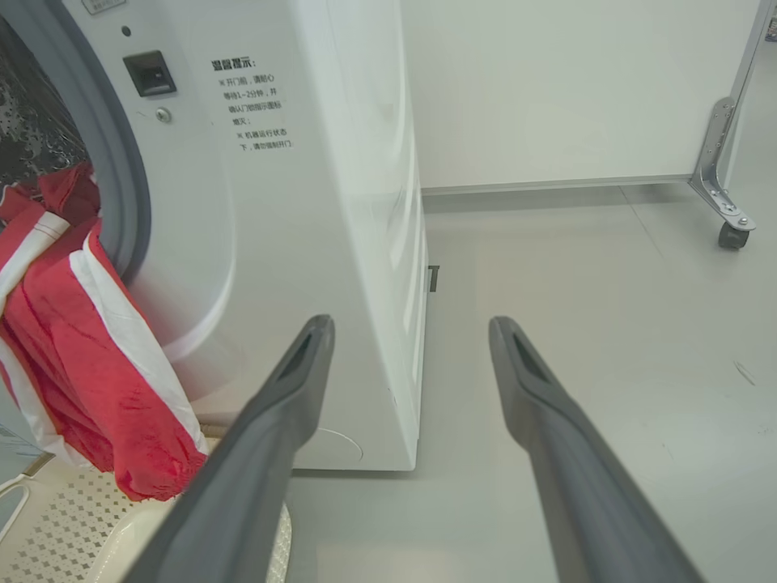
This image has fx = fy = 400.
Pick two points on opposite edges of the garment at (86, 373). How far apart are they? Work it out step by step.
Actual size: about 30.1 cm
Edge pixels: (6, 184), (139, 498)
Size in pixels = sqrt((139 - 6)^2 + (498 - 184)^2) = 341 px
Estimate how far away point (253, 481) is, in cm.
6.6
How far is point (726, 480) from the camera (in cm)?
43.0
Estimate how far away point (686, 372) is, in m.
0.545
